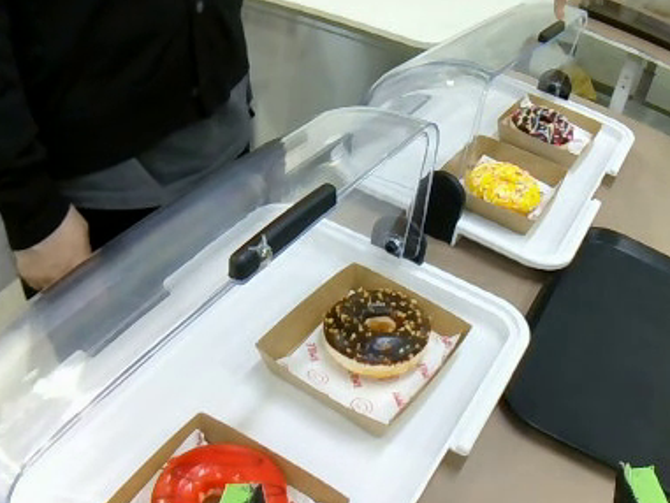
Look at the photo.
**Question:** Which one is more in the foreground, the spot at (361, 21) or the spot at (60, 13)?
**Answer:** spot at (60, 13)

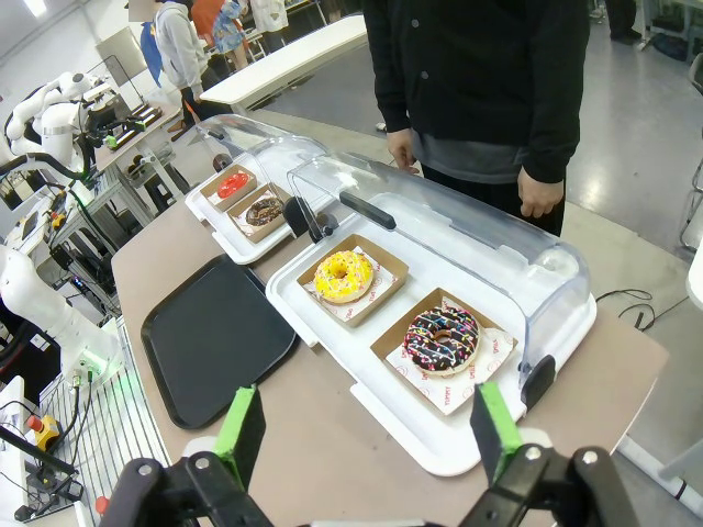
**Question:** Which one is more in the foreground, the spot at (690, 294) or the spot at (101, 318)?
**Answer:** spot at (690, 294)

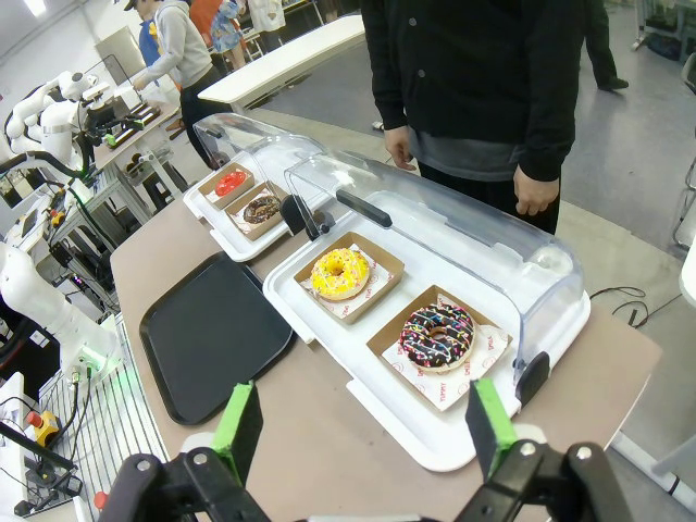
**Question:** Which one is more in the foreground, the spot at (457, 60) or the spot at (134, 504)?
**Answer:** spot at (134, 504)

